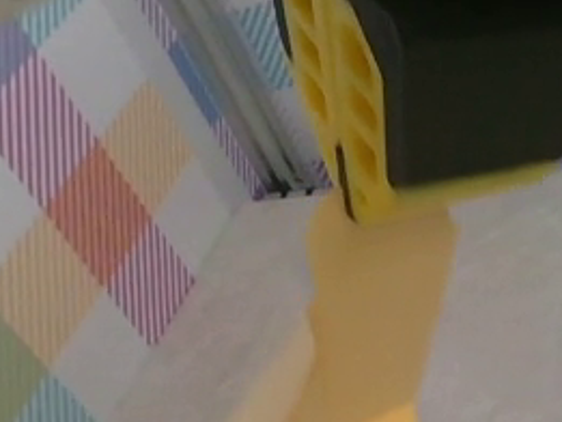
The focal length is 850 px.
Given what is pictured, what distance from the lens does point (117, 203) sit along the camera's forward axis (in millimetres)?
717

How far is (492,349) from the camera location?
0.569m

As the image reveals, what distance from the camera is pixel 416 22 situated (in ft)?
0.421

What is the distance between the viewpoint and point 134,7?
76.1cm

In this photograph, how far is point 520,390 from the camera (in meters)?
0.533

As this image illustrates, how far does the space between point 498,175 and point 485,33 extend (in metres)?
0.037

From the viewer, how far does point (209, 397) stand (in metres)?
0.650

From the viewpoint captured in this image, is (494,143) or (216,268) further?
(216,268)

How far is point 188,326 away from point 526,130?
607 millimetres

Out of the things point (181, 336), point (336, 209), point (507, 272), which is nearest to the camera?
point (336, 209)

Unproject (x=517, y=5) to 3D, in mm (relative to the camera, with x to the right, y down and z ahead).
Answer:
(35, -30, 135)

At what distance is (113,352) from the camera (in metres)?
0.694

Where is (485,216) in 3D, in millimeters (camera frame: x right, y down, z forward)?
(157, 6, 681)

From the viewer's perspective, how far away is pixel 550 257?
616 millimetres

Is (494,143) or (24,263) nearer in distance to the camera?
(494,143)

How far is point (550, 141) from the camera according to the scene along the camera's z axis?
0.158 m

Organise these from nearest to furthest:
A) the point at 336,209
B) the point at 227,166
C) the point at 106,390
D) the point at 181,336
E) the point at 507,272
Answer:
1. the point at 336,209
2. the point at 507,272
3. the point at 106,390
4. the point at 181,336
5. the point at 227,166

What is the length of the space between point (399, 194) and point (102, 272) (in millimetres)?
567

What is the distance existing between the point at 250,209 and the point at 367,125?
2.241 ft

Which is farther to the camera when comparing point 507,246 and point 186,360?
point 186,360

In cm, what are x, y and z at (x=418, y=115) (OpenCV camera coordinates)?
(2.1, -1.5, 14.0)

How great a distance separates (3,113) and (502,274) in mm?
384

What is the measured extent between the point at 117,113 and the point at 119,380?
0.747ft
